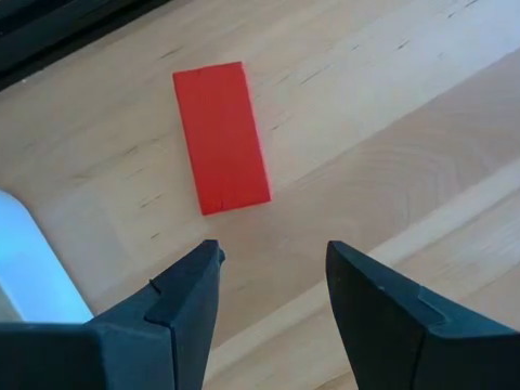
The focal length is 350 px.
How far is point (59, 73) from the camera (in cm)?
15.2
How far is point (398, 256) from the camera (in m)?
0.169
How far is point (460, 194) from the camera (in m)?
0.173
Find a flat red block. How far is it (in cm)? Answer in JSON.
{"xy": [220, 137], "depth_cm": 14.8}
